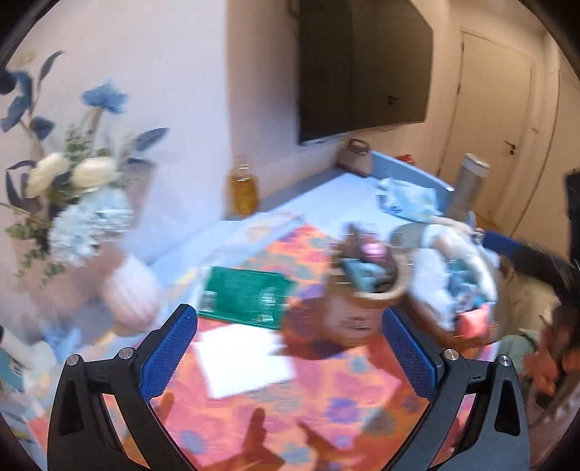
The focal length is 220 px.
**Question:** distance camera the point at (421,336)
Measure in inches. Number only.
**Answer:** 2.8

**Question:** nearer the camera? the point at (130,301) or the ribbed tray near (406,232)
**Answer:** point at (130,301)

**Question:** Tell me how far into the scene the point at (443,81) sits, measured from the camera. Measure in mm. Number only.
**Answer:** 1077

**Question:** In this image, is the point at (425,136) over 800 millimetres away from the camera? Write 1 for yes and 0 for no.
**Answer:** 1

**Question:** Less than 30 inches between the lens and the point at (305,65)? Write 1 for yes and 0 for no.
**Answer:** 1

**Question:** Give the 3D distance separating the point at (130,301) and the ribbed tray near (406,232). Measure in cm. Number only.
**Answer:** 44.8

